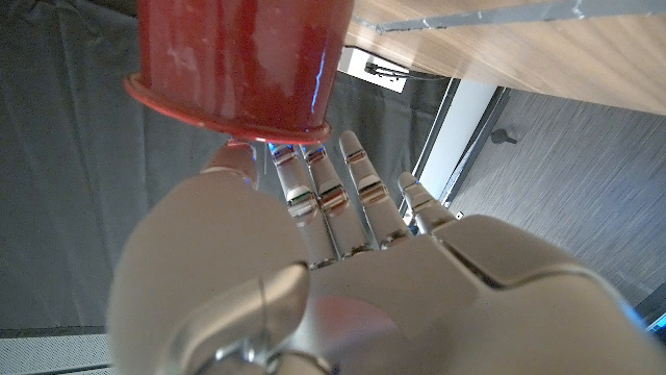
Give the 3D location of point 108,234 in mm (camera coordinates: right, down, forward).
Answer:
(-522, 90, 551)

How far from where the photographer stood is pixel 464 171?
1683 millimetres

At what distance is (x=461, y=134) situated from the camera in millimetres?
1648

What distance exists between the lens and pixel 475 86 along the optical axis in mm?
1489

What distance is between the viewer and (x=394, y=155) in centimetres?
65.1

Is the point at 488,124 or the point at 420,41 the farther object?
the point at 488,124

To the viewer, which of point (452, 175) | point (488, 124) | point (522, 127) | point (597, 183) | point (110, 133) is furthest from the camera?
point (452, 175)

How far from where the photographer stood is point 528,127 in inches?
50.85

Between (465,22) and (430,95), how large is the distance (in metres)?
0.484

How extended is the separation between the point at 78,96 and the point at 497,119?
1886 mm

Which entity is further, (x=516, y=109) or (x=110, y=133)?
(x=516, y=109)

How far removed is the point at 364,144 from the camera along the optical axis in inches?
24.40

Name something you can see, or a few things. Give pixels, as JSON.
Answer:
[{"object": "red bowl", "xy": [239, 63]}]

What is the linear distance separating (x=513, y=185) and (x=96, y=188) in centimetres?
177.8

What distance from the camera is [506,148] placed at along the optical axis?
1407mm

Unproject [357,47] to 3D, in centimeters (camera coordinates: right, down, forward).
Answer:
(5.8, -26.5, 45.6)

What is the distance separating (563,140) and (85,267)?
1.868 metres

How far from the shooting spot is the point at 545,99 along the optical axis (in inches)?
47.87
